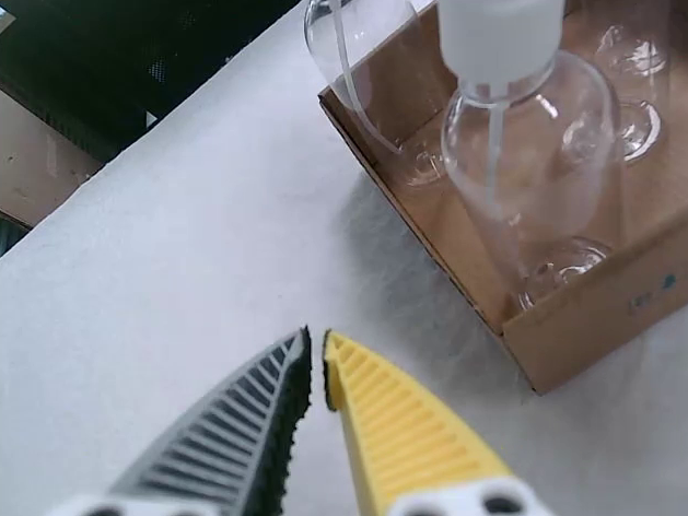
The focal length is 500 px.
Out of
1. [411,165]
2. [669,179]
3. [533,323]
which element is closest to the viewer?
[533,323]

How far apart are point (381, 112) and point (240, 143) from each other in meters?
0.115

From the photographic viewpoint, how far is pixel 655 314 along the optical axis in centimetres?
14.6

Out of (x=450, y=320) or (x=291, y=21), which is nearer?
(x=450, y=320)

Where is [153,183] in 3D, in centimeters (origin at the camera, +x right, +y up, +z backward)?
(-11.7, 4.6, -30.3)

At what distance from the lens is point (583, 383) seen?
0.154m

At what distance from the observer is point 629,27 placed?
199mm

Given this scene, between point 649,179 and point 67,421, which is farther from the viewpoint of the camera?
point 67,421

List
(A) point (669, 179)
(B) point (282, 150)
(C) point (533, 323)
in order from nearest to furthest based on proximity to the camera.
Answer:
(C) point (533, 323) < (A) point (669, 179) < (B) point (282, 150)

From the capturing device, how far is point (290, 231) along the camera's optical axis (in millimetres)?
236

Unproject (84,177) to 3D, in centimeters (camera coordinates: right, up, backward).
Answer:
(-37.8, 11.7, -71.8)

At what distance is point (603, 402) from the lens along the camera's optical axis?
0.150 meters

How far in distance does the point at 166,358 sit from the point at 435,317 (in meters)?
0.130

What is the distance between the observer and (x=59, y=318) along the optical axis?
0.286m

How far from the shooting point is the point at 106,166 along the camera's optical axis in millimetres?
337

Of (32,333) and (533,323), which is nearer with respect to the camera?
(533,323)

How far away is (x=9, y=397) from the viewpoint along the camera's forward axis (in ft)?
0.896

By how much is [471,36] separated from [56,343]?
0.911 ft

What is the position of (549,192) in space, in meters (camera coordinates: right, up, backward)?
(0.044, 0.014, -0.107)

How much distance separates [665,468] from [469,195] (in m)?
0.095

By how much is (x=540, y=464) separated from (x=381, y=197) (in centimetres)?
12.0

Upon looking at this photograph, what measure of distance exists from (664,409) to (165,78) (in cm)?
48.5

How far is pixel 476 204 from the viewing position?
0.381 ft
